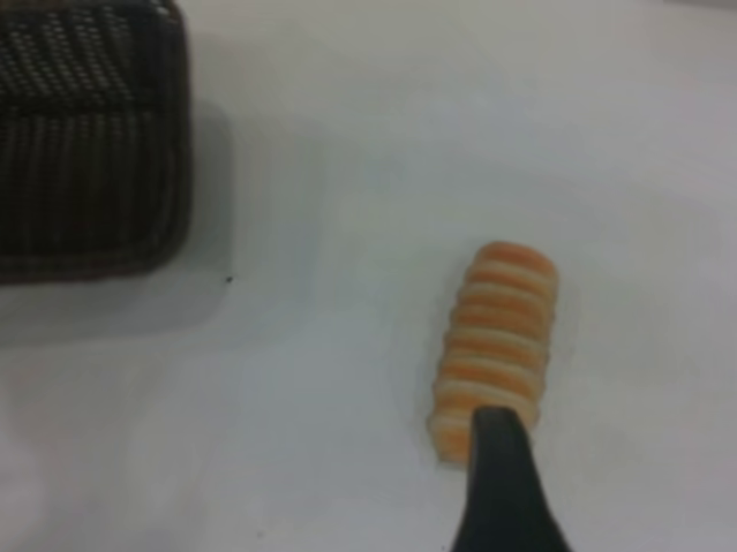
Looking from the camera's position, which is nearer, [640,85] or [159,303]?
[159,303]

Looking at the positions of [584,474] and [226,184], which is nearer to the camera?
[584,474]

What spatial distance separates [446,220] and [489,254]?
0.06m

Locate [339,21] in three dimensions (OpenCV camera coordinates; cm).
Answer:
(-2.4, -21.4, 59.4)

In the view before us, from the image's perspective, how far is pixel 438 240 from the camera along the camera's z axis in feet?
1.61

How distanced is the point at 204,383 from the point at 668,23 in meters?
0.46

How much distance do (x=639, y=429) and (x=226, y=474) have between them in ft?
0.81

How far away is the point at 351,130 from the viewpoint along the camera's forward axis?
1.767ft

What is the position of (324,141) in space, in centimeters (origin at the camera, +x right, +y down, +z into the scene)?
(-3.3, -10.3, 53.5)

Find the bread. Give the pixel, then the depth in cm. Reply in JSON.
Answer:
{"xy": [495, 346], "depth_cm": 40.7}

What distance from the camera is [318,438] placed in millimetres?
427

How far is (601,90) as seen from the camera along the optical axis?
54.6cm

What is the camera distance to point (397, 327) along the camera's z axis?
45.9cm

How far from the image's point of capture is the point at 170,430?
434 millimetres

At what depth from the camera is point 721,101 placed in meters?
0.54

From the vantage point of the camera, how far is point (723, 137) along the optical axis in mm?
519

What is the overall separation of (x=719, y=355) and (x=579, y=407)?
0.10m

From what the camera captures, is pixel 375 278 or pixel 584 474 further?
pixel 375 278
